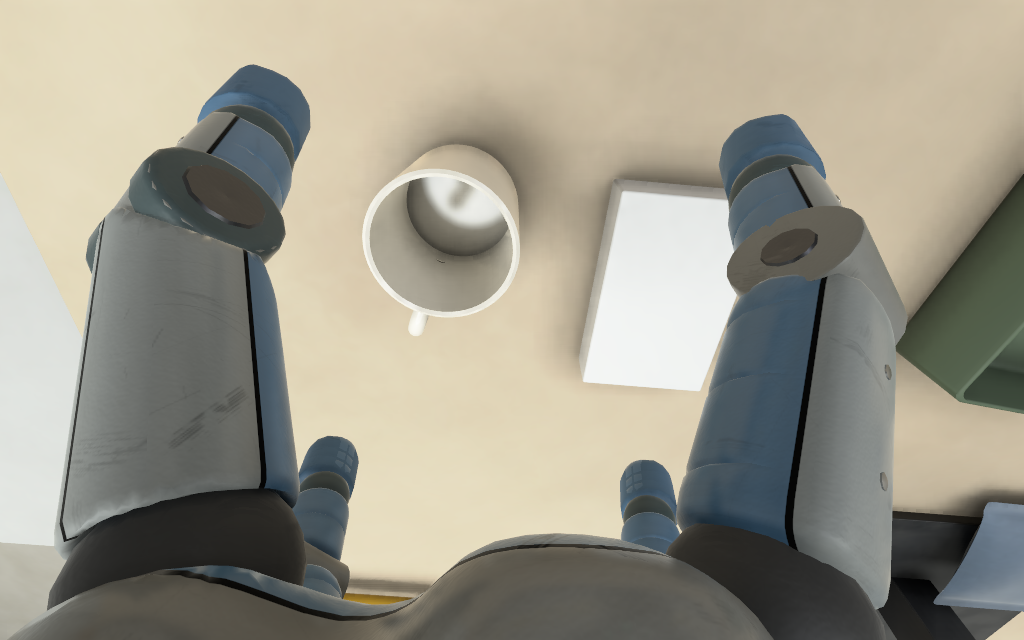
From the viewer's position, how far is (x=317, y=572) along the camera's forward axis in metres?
0.122

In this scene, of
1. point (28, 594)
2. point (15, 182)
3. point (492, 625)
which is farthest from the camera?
point (28, 594)

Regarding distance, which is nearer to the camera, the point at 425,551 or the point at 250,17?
the point at 250,17

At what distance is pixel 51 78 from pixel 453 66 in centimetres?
26.8

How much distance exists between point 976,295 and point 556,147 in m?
0.324

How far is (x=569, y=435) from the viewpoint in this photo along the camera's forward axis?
0.451 meters

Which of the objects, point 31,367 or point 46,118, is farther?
point 31,367

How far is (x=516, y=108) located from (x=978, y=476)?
59.9 cm

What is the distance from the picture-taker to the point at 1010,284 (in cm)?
30.4

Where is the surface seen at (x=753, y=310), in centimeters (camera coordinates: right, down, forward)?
(3.7, -0.1, 6.9)

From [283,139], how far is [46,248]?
41.4cm

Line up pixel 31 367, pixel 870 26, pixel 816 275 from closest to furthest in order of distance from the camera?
pixel 816 275 → pixel 870 26 → pixel 31 367

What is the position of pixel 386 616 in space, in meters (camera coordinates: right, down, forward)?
(-0.012, 0.027, 0.041)

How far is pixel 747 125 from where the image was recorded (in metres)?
0.116

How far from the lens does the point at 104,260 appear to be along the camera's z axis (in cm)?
6.0

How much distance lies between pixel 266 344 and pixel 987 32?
0.424 m

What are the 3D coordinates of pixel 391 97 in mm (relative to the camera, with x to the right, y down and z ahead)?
(-80, -148, 296)

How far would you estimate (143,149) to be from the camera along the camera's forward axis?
1.041 ft

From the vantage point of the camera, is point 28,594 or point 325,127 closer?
point 325,127

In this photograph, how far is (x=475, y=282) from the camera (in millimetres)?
303

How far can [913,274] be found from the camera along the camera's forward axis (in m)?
0.352

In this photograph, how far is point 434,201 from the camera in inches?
12.81

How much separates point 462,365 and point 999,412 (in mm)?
510
